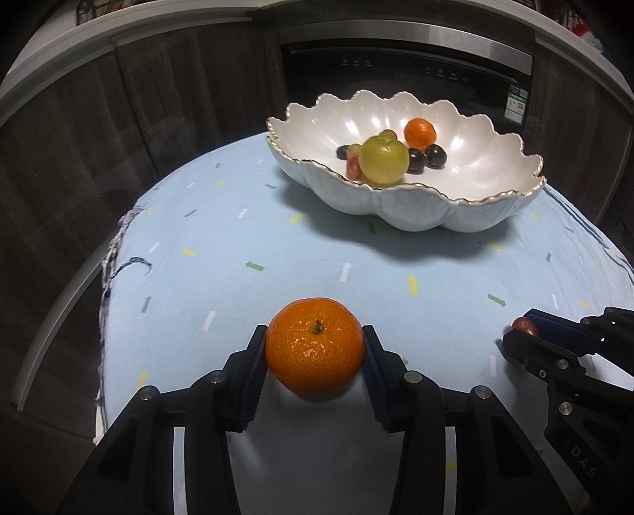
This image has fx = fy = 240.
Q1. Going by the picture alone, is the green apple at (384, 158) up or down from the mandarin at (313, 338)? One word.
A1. up

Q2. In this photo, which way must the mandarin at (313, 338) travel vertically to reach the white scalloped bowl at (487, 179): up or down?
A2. up

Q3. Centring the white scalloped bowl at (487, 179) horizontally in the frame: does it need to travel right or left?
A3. left

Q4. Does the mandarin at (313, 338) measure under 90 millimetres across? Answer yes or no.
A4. yes

